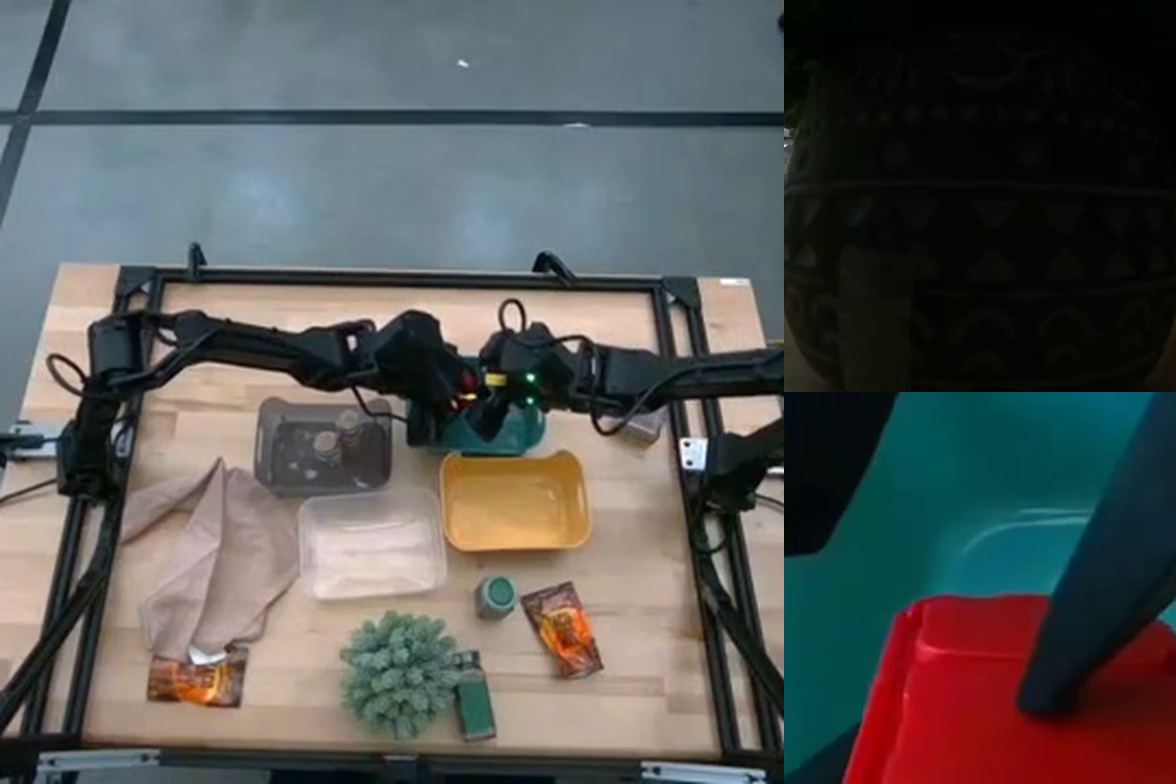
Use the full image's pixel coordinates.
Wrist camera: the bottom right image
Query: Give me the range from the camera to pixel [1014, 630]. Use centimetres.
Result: 9.2
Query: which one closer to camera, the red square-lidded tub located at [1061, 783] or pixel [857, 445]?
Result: red square-lidded tub located at [1061, 783]
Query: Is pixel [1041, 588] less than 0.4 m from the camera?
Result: Yes.
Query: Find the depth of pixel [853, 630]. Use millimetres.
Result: 173
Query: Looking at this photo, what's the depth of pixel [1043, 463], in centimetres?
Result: 21.3
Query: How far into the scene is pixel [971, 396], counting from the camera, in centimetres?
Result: 19.3
